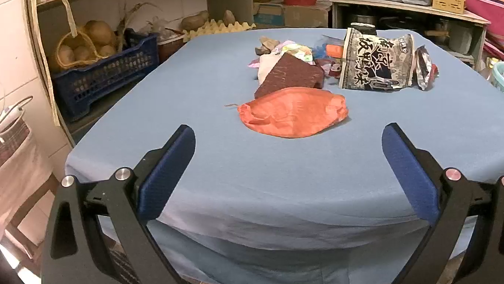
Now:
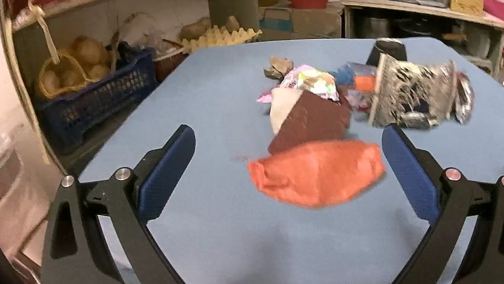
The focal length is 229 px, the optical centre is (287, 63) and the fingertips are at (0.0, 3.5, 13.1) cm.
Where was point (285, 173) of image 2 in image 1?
[267, 112]
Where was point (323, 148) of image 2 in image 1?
[297, 93]
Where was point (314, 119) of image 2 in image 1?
[292, 74]
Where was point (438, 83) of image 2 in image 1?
[396, 51]
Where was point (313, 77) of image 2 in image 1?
[294, 49]
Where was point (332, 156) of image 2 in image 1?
[305, 100]
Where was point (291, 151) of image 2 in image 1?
[272, 95]
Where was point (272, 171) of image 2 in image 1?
[256, 111]
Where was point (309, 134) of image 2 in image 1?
[287, 84]
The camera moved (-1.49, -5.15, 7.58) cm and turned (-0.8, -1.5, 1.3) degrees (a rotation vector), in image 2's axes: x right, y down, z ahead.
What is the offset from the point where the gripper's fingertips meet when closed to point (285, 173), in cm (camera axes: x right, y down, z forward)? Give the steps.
In image 1: (267, 112)
Lens distortion: too large to triangulate
Depth: about 20.8 cm
Right of the camera: about -0.2 cm
Down from the camera: about 10.9 cm
Offset = (right, down, depth) - fingertips = (-0.2, 10.9, 20.8) - (0.0, 3.5, 13.1) = (-0.2, 7.4, 7.7) cm
Between the fingers? no
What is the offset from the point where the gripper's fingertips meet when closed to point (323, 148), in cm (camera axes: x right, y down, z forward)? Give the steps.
In image 1: (297, 93)
Lens distortion: too large to triangulate
Depth: about 21.1 cm
Right of the camera: about 3.5 cm
Down from the camera: about 8.4 cm
Offset = (right, down, depth) - fingertips = (3.5, 8.4, 21.1) - (0.0, 3.5, 13.1) = (3.5, 4.9, 8.0) cm
Between the fingers? no
